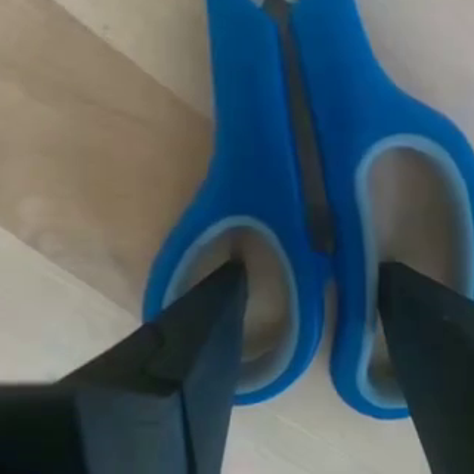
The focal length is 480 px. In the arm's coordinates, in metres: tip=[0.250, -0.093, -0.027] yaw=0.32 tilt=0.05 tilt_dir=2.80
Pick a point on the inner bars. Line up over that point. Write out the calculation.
Inner bars: at (315, 244)
Going straight down, the gripper lands at: (322, 290)
Offset right in the picture ≈ -0.003 m
Offset up in the picture ≈ 0.015 m
Picture right, in the arm's axes = (cos(yaw), sin(yaw)) = (cos(0.32), sin(0.32)) = (0.949, 0.315)
Picture up, in the arm's axes = (-sin(yaw), cos(yaw)) = (-0.315, 0.949)
Move = offset right · picture right + offset up · picture up = -0.003 · (0.949, 0.315) + 0.015 · (-0.315, 0.949) = (-0.008, 0.013) m
New position = tip + move = (0.250, -0.093) + (-0.008, 0.013) = (0.242, -0.080) m
Length of the move = √((-0.008)² + 0.013²) = 0.015 m
Lined up before the move (within 0.02 m)? 0.015 < 0.02, so yes
